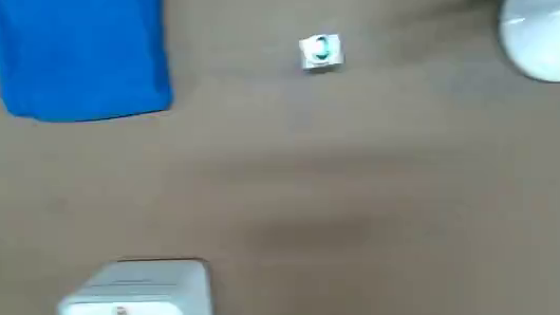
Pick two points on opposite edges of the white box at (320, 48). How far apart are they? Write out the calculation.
True size ≈ 3.3 cm
Edges: (319, 35), (323, 68)
Size in pixels = √((323 - 319)² + (68 - 35)²) = 33 px
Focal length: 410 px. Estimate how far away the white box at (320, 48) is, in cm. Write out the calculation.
Distance = focal length · true size / size in pixels = 410 · 3.3 / 33 = 41.0 cm
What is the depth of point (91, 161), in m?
0.53
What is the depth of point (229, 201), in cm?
52.8
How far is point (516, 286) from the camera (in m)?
0.52
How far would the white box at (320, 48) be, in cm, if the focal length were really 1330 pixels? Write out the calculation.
Distance = focal length · true size / size in pixels = 1330 · 3.3 / 33 = 133.0 cm
